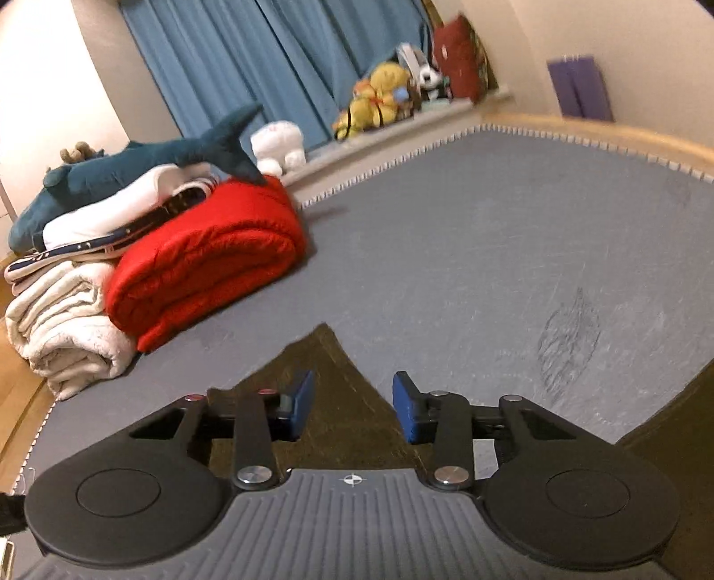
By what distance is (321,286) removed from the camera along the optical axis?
24.65 inches

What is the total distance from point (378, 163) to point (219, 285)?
0.813 metres

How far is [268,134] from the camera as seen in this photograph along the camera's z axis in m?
1.171

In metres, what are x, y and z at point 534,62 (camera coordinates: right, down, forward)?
(0.772, -1.043, 1.035)

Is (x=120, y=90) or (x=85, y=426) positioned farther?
(x=120, y=90)

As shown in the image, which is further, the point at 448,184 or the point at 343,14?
the point at 343,14

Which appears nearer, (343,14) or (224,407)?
(224,407)

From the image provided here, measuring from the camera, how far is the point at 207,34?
128.3 cm

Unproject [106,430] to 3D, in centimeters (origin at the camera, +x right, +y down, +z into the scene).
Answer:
(-52.5, 27.2, 50.9)

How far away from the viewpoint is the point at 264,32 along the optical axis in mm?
1367

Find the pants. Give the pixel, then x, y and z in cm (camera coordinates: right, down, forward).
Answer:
[330,356], at (-3.8, 7.6, 44.7)

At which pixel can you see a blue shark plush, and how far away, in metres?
(134, 169), 0.761 metres

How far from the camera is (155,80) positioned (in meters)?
1.310

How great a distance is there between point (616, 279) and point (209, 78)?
79.57 inches

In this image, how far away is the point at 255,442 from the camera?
69 millimetres

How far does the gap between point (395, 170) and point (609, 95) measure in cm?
90.3

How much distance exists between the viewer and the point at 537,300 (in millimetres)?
371

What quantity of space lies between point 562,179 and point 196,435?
0.774 metres

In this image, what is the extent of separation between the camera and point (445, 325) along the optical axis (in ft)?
1.339
